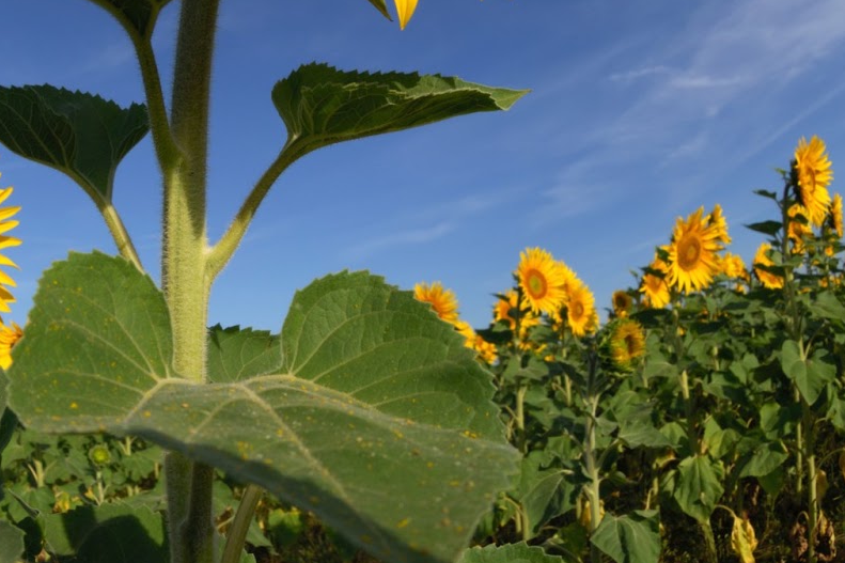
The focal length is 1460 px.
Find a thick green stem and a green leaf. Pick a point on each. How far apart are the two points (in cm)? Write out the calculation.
Thick green stem: at (197, 484), depth ≈ 79.8 cm
Green leaf: at (296, 421), depth ≈ 64.4 cm
Gap across the image ≈ 8.5 cm
Depth gap = 79.8 − 64.4 = 15.4 cm
Total distance = √(gap across the image² + depth gap²) = √(8.5² + 15.4²) = 17.6 cm
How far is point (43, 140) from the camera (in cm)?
90.1
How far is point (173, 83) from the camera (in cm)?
83.4
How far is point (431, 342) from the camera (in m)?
0.72
